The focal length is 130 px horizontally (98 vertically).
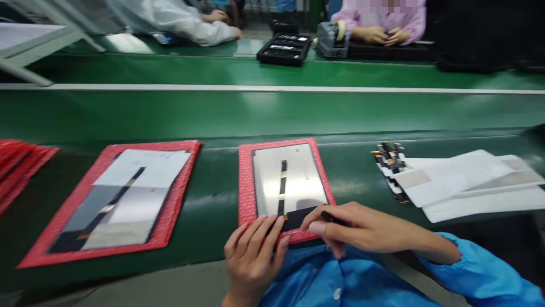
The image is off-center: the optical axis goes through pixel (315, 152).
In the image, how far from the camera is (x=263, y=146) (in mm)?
341

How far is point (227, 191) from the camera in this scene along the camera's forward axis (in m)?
0.30

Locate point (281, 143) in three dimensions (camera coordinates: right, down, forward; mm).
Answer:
(-89, -32, 349)

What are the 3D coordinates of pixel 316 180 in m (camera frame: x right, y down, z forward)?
(0.004, 0.086, 0.310)

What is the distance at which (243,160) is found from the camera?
1.056ft

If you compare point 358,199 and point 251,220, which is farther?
point 358,199

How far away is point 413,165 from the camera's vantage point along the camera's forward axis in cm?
37.1

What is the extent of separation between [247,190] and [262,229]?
0.10 meters

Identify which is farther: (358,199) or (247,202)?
(358,199)

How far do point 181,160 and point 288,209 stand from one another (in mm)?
298

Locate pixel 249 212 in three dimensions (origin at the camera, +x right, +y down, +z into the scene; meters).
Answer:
(-0.132, 0.161, 0.269)

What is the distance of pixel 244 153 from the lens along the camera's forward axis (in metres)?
0.33

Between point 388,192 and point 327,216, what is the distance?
0.723 feet

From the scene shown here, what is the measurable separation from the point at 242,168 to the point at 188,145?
17.1cm

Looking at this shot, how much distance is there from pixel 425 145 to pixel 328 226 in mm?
444

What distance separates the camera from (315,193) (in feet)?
0.97

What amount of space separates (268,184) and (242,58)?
0.83m

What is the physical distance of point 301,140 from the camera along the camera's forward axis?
1.174 feet

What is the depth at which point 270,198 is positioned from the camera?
0.28 m

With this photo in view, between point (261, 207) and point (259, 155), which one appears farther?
point (259, 155)

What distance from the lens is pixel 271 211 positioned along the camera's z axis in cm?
27.0
